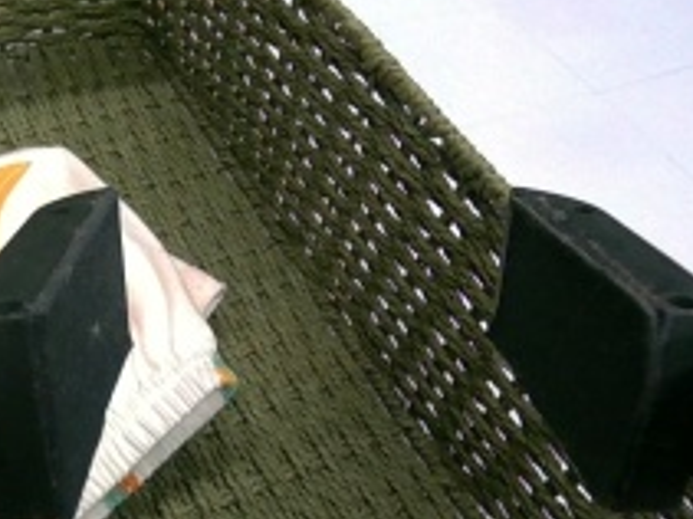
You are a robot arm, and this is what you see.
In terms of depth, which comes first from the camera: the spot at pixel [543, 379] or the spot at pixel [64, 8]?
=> The nearer one is the spot at pixel [543, 379].
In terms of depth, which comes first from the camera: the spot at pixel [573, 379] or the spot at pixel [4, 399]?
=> The nearer one is the spot at pixel [4, 399].
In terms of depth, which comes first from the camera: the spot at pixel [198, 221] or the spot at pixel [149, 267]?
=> The nearer one is the spot at pixel [149, 267].
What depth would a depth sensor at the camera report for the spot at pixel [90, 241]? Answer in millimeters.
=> The camera is 96 mm from the spot at pixel [90, 241].
